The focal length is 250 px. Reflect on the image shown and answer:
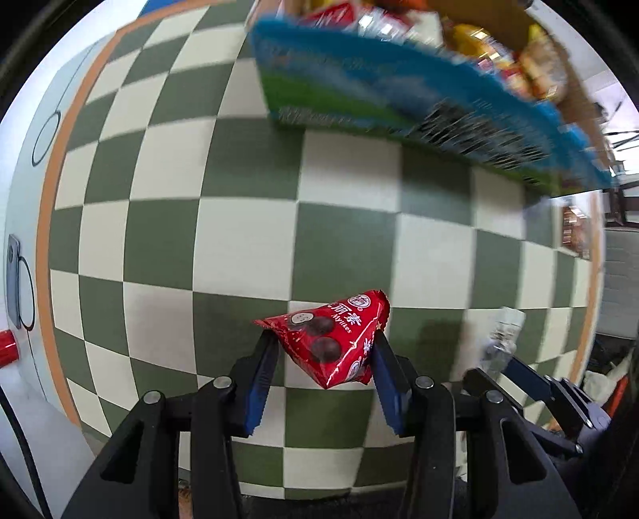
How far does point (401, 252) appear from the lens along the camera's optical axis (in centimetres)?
18.6

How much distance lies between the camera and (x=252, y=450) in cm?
19.0

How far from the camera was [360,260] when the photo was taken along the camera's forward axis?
18.4cm

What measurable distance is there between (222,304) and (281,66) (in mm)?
169

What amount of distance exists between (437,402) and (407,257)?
0.457 ft

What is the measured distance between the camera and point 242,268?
178mm

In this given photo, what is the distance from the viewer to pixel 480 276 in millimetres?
195

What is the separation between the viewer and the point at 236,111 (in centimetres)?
17.2

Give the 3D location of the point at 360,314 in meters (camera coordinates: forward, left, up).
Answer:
(0.117, -0.019, -0.020)

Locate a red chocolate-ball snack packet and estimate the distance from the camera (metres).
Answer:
(331, 339), 0.102 metres

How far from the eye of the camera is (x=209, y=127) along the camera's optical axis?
0.171 meters

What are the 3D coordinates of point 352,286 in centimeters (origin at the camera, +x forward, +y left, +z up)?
(18.5, -2.4, -1.1)

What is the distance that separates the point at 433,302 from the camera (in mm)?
192

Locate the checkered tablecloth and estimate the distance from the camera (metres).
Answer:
(239, 239), 0.176 metres

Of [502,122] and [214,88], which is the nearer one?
[502,122]

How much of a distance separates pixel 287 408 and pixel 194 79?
1.070 ft

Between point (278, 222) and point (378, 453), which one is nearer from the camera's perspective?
point (278, 222)

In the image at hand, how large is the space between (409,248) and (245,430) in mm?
171
